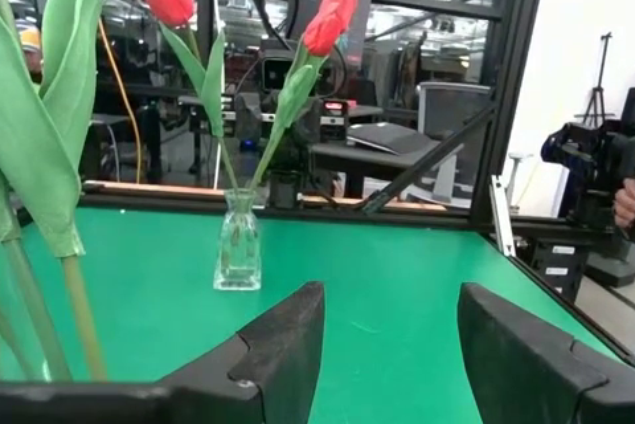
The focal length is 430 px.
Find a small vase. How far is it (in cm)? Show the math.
Position in the image: (237, 265)
Edges: (238, 190), (238, 289)
Span in pixels = 289 - 190 = 99 px
Physical span ≈ 11.6 cm
Depth = focal length × physical span / span in pixels = 430 × 11.6 / 99 = 50.4 cm
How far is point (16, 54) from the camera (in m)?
0.11
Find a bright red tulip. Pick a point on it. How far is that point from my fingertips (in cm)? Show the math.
Where the fingertips would meet: at (394, 299), depth ≈ 11.0 cm
Bright red tulip: at (179, 0), depth ≈ 33.5 cm
Forward = object depth - fingertip depth = 33.5 - 11.0 = 22.5 cm
Right of the fingertips ≈ -14.8 cm
Down from the fingertips ≈ -19.5 cm
Total distance = √(forward² + right² + down²) = √(22.5² + (-14.8)² + (-19.5)²) = 33.2 cm
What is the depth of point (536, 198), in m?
3.21
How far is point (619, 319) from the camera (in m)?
2.29
